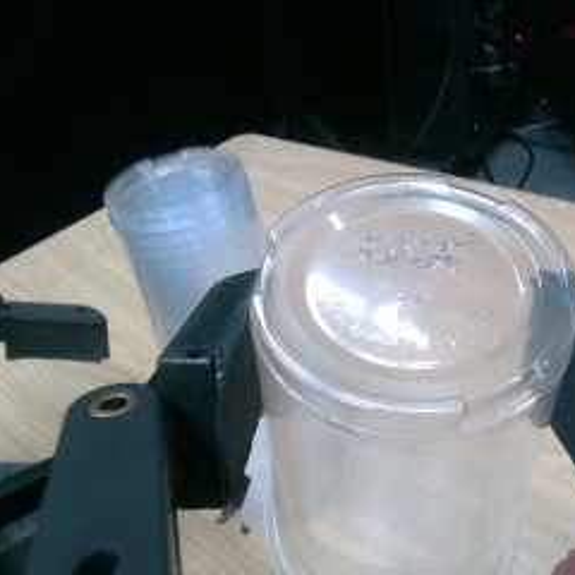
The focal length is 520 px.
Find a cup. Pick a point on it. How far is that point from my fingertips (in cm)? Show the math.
Where the fingertips would meet: at (390, 317), depth ≈ 11.2 cm
Cup: at (418, 300), depth ≈ 8.0 cm
Forward = object depth − fingertip depth = 8.0 − 11.2 = -3.2 cm
Right of the fingertips ≈ 0.2 cm
Down from the fingertips ≈ -0.4 cm
Distance = √(forward² + right² + down²) = √((-3.2)² + 0.2² + (-0.4)²) = 3.2 cm
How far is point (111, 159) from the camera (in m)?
1.075
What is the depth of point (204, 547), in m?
0.266
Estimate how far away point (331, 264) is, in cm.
8.6
